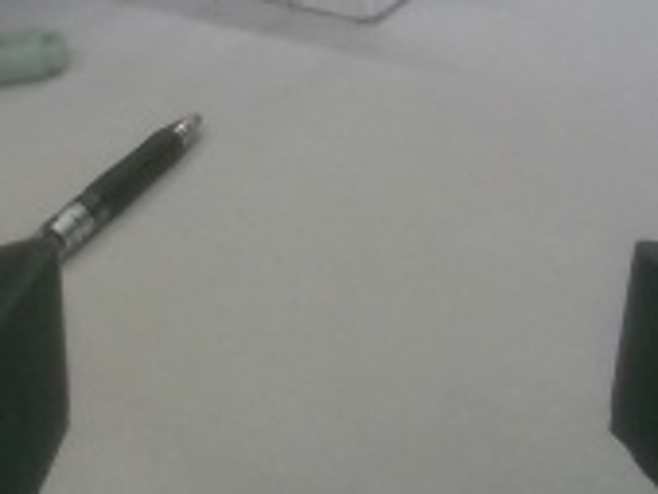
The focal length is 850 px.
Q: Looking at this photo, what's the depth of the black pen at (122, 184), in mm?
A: approx. 263 mm
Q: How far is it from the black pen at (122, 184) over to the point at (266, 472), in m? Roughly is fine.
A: approx. 0.11 m
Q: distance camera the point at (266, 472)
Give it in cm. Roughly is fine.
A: approx. 19 cm
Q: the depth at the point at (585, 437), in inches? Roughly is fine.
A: approx. 8 in
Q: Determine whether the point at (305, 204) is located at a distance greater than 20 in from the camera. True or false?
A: false
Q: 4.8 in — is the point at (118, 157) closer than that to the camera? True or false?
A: false
